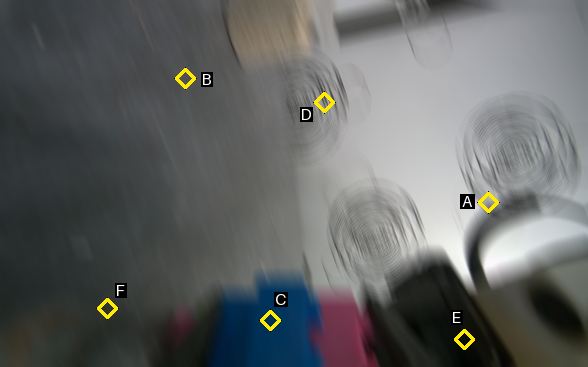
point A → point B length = 856 millimeters.
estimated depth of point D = 695 millimeters.
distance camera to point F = 84 millimeters.
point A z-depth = 640 millimeters.
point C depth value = 66 millimeters.
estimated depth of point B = 151 millimeters.
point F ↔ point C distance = 71 millimeters.
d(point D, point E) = 670 millimeters.
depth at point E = 127 millimeters.
